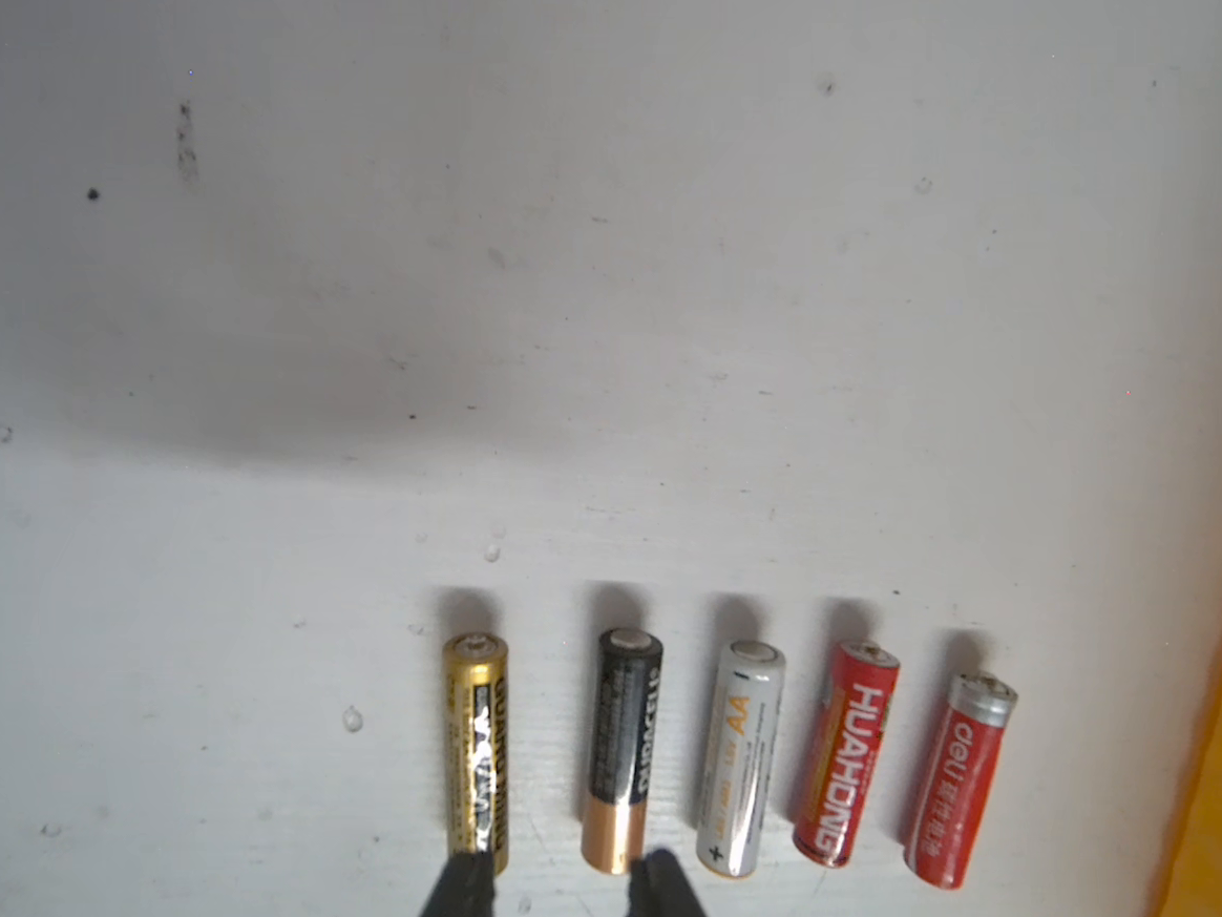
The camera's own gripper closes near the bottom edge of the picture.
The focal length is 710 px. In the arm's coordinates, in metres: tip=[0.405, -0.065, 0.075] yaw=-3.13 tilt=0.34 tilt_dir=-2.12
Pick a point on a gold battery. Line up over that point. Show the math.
Gold battery: pixel (475, 655)
Where the gripper would land: (516, 675)
Error right in the image ≈ -0.010 m
Error up in the image ≈ 0.009 m
Image right, in the arm's axes = (cos(yaw), sin(yaw)) = (cos(-3.13), sin(-3.13)) = (-1.000, -0.012)
Image up, in the arm's axes = (-sin(yaw), cos(yaw)) = (0.012, -1.000)
Move = error right × image right + error up × image up = -0.010 × (-1.000, -0.012) + 0.009 × (0.012, -1.000) = (0.010, -0.009) m
Target = tip + move = (0.405, -0.065) + (0.010, -0.009) = (0.415, -0.074) m
Distance to move = √(0.010² + (-0.009)²) = 0.013 m
Already lined up (within 0.02 m)? 0.013 < 0.02, so yes
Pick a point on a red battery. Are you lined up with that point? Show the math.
Red battery: pixel (860, 664)
Where the gripper would land: (516, 675)
Error right in the image ≈ 0.073 m
Error up in the image ≈ 0.001 m
Image right, in the arm's axes = (cos(yaw), sin(yaw)) = (cos(-3.13), sin(-3.13)) = (-1.000, -0.012)
Image up, in the arm's axes = (-sin(yaw), cos(yaw)) = (0.012, -1.000)
Move = error right × image right + error up × image up = 0.073 × (-1.000, -0.012) + 0.001 × (0.012, -1.000) = (-0.073, -0.002) m
Target = tip + move = (0.405, -0.065) + (-0.073, -0.002) = (0.332, -0.067) m
Distance to move = √((-0.073)² + (-0.002)²) = 0.073 m
Lined up (within 0.02 m)? 0.073 ≥ 0.02, so no
